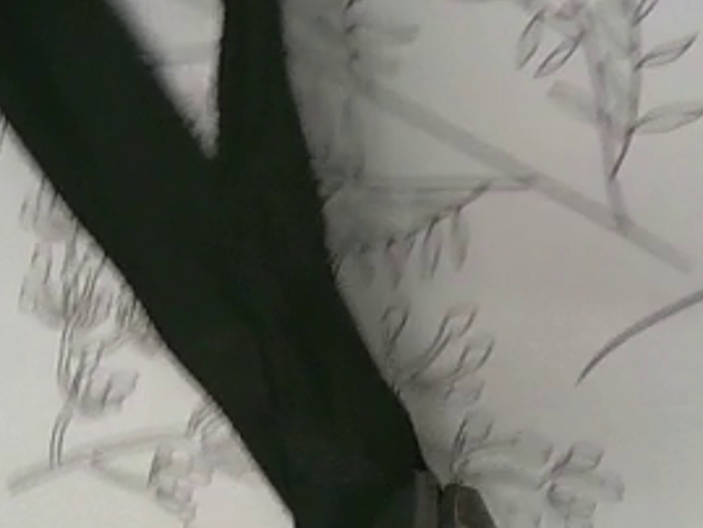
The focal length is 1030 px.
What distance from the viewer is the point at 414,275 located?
0.485ft

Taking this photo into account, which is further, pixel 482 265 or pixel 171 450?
pixel 171 450

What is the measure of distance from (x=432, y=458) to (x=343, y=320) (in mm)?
25

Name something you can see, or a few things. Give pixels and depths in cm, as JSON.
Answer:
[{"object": "ribbon", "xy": [179, 186], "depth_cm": 15.3}]

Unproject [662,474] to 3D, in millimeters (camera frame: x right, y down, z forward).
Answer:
(45, 30, 143)

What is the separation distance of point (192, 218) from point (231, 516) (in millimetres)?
50

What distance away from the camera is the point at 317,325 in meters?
0.151

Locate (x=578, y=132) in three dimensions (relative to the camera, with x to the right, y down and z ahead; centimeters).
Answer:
(3.0, -1.7, 13.7)

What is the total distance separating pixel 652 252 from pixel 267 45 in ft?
0.195

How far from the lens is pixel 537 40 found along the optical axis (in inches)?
5.34

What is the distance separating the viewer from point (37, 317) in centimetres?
16.8

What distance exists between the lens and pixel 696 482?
0.466ft

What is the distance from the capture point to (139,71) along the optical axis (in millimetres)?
152

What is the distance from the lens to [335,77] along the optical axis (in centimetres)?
14.5

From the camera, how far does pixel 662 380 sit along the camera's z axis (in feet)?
0.461

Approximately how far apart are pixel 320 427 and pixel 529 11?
66mm
